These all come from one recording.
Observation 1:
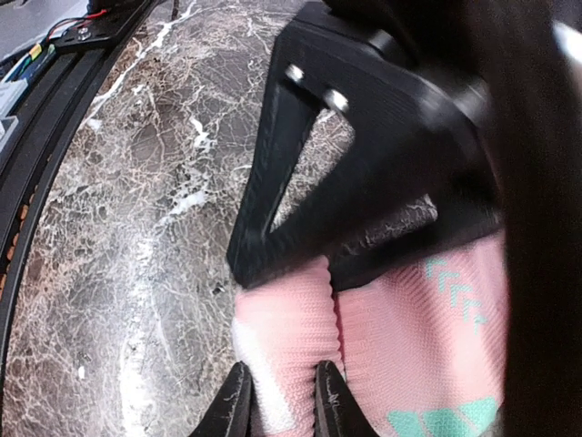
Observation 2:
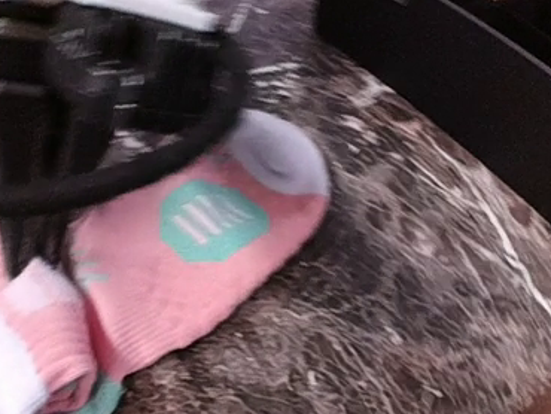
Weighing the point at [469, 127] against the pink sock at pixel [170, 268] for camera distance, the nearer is the pink sock at pixel [170, 268].
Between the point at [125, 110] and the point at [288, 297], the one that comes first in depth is the point at [125, 110].
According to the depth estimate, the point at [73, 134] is 17.1 centimeters from the camera.
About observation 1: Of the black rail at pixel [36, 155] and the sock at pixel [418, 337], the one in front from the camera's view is the sock.
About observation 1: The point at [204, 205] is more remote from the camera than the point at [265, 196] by 5.3 centimeters.
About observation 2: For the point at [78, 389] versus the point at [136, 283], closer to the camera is the point at [78, 389].
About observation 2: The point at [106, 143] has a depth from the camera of 18.2 centimeters.
